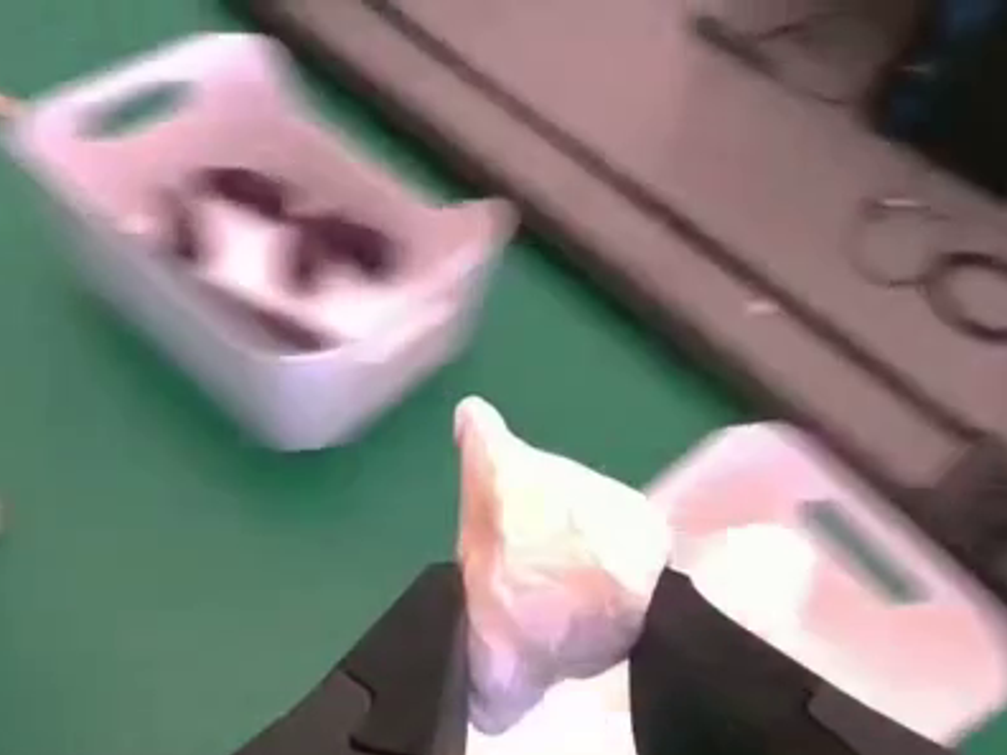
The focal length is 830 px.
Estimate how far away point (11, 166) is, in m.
0.46
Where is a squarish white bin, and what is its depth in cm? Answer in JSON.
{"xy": [306, 397], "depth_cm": 34.9}
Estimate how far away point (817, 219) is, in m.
1.96
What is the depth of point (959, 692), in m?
0.31
